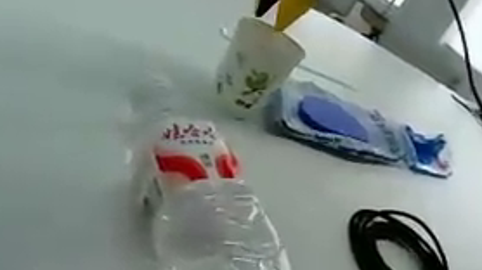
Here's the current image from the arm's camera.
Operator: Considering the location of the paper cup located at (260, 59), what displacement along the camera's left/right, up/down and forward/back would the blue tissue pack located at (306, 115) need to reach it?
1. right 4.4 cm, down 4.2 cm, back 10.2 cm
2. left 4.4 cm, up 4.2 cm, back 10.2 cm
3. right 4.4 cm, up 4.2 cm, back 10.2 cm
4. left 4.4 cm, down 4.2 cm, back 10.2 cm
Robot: 2
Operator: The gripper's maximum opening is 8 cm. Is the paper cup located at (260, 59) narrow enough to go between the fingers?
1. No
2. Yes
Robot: 2
